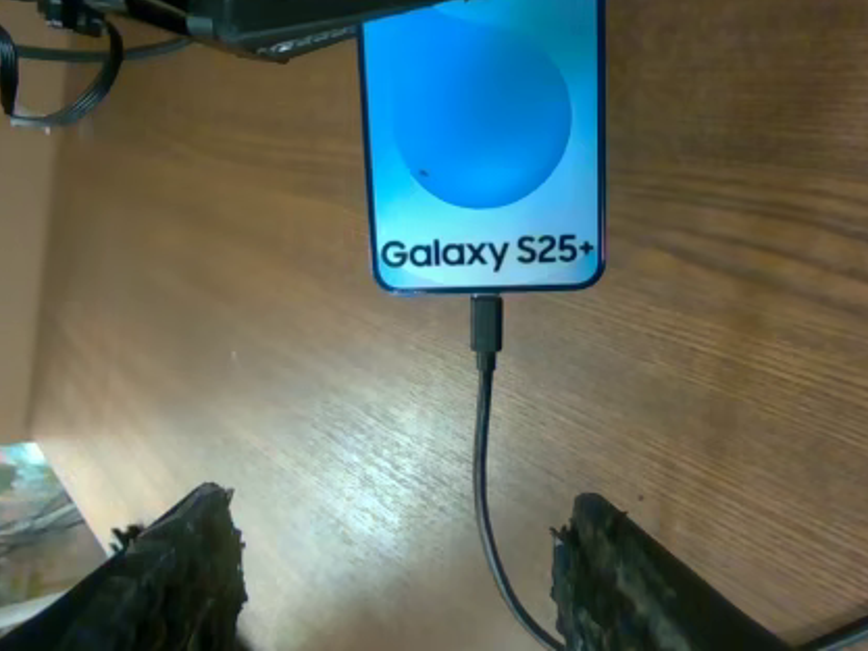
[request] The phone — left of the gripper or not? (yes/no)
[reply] No
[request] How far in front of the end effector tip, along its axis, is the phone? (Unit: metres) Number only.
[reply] 0.142
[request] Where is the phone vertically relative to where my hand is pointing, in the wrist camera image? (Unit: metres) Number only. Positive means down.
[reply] -0.043
